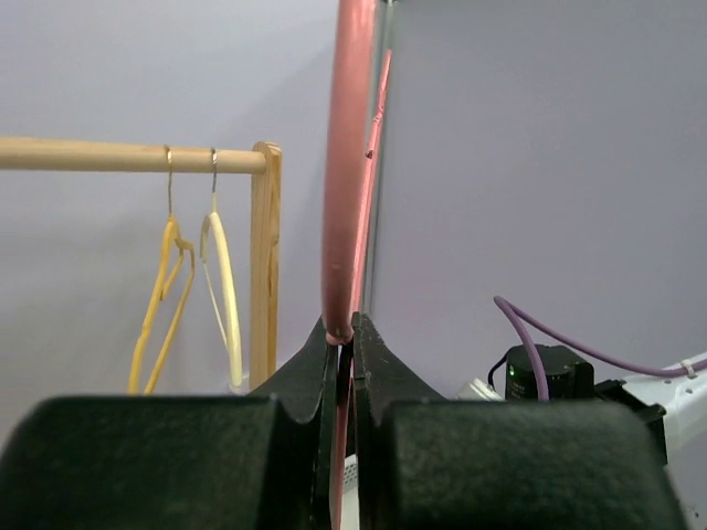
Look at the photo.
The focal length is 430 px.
(1) Distance of the point at (186, 360) from the lens? Answer in millimeters. No need to be exact. Say it as you would aloud.
Solution: eight hundred seven millimetres
(2) Estimate the camera's range to the point at (375, 304). Answer in millimeters. No need to be exact. Say it as you would aloud.
Solution: one thousand one hundred seventy-six millimetres
(3) Am I right that the point at (253, 452) is closer to the camera than the point at (429, 54), or not? Reply YES or NO.
Solution: YES
(4) Which one's further back, the point at (167, 499) or the point at (435, 233)?
Solution: the point at (435, 233)
(5) Give the depth of the point at (557, 114) relative to the camera. Answer in millimeters. No need to be exact. Say it as you would aloud.
Solution: seven hundred eighty-eight millimetres
(6) How far is the point at (186, 360) from the point at (253, 452)? Answer in millimeters. No need to be exact. Say it as you would aloud.
Solution: eight hundred fifty-one millimetres
